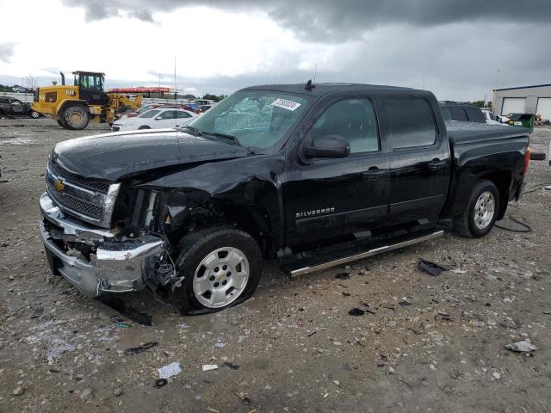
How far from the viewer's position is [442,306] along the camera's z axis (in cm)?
402

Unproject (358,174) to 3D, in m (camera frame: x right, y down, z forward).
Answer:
(0.77, -0.30, 4.21)

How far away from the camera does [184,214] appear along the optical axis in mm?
3332

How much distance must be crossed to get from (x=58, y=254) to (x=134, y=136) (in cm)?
120

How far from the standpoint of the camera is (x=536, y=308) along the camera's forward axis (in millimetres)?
4027

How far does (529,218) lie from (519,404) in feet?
16.5

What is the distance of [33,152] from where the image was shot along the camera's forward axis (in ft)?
43.3

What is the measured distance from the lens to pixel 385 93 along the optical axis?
4.56m

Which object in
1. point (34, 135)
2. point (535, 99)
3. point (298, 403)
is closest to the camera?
point (298, 403)

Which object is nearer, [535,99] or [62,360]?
[62,360]

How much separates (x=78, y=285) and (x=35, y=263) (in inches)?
62.1

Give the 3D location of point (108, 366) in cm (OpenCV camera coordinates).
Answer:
(-113, 108, 304)

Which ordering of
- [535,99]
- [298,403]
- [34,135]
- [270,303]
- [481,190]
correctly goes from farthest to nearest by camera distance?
[535,99] → [34,135] → [481,190] → [270,303] → [298,403]

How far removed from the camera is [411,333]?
140 inches

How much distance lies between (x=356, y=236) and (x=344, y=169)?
737 millimetres

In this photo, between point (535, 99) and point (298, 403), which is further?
point (535, 99)

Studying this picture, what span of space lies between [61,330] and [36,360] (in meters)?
0.39

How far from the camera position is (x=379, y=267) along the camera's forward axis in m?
4.88

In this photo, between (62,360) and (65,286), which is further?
(65,286)

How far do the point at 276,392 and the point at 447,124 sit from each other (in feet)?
15.5

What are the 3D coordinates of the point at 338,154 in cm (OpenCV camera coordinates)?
(52, -43, 373)

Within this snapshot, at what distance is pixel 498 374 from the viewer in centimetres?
306

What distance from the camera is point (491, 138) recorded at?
18.4ft
